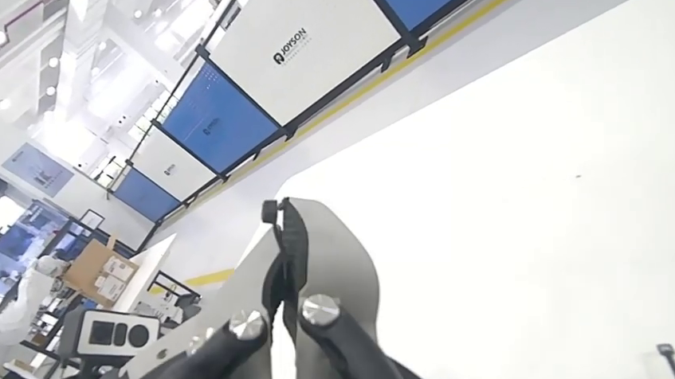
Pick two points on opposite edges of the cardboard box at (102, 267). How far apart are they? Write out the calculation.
Actual size ≈ 21.5 cm
Edges: (84, 295), (114, 251)
Apparent size = sqrt((114 - 84)^2 + (295 - 251)^2) = 53 px
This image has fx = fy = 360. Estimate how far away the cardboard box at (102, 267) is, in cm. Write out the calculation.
Depth = focal length * actual size / apparent size = 360 * 21.5 / 53 = 146.0 cm
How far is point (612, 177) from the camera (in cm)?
26.1
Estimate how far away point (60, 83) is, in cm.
619.7
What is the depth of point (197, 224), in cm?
347.7
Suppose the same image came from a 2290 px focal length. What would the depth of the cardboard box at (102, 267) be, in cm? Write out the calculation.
Depth = focal length * actual size / apparent size = 2290 * 21.5 / 53 = 929.0 cm
